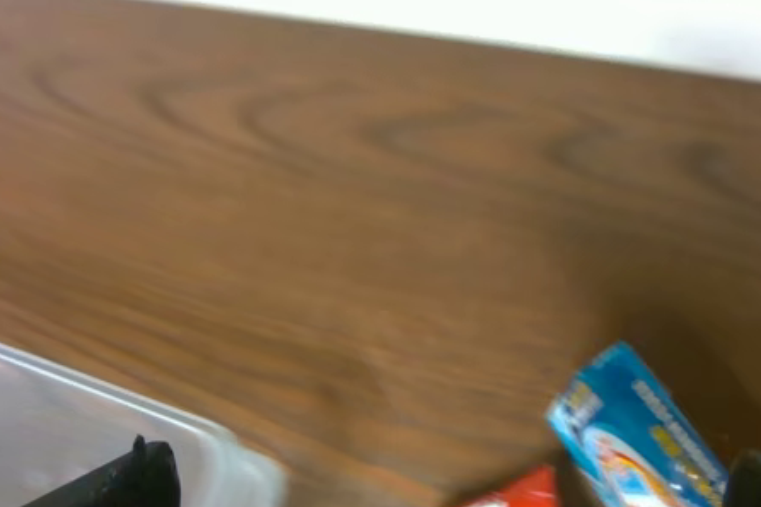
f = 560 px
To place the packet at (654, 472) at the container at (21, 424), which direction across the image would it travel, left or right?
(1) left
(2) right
(1) left
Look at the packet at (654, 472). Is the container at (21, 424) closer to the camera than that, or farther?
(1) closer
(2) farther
(2) farther
